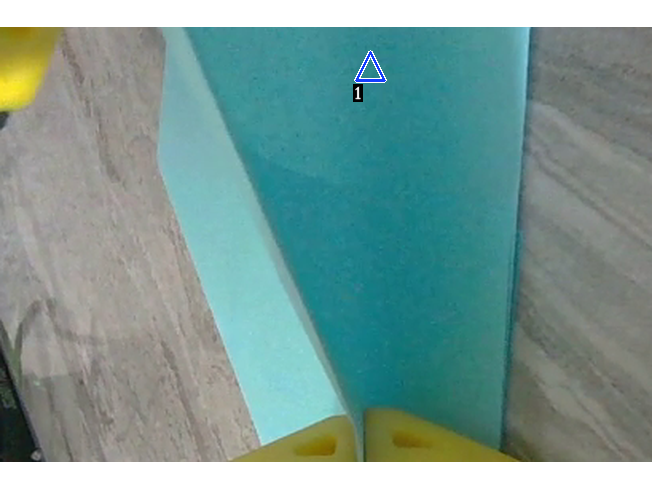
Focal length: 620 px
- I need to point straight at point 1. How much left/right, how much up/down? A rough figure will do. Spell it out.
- right one millimetre, then up fifty-two millimetres
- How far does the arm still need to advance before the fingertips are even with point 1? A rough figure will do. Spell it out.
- twenty-two millimetres
